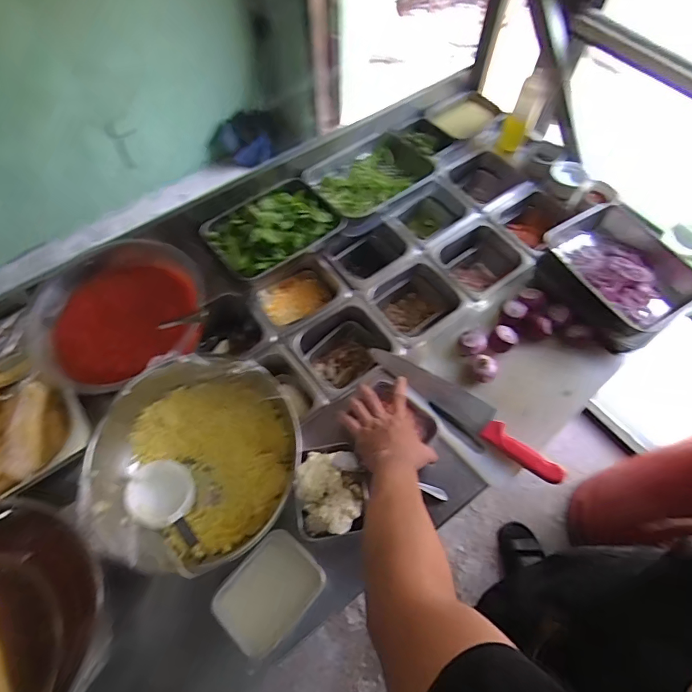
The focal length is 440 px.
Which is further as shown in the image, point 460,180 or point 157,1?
point 157,1

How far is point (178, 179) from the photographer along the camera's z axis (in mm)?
2077

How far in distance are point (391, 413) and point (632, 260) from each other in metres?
0.553

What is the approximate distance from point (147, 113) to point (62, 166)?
0.397 metres

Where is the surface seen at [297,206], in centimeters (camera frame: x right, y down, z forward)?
(-10.1, -29.4, 92.5)

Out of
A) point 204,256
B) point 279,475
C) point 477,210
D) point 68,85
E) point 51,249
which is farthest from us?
point 51,249

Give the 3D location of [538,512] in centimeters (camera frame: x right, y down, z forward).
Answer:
(62.3, 53.8, 142.6)

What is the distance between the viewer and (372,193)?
0.984 m

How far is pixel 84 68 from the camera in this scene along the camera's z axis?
155.5 cm

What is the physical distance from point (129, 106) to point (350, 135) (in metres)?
1.197

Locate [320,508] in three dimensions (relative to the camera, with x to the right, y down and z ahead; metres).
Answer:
(-0.038, 0.241, 0.653)

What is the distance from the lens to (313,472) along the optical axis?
66.4cm

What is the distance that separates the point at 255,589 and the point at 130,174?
1913mm

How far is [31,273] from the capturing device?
75.67 inches

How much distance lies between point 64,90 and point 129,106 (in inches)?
8.84

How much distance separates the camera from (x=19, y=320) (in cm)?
77.5

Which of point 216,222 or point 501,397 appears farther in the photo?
point 216,222

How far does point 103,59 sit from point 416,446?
1.766 m

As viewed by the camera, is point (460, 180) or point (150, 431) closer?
point (150, 431)

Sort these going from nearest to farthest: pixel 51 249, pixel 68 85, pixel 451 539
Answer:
1. pixel 451 539
2. pixel 68 85
3. pixel 51 249

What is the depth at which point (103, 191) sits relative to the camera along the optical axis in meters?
1.903

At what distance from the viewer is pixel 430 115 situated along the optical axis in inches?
42.64

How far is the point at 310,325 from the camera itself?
0.833m
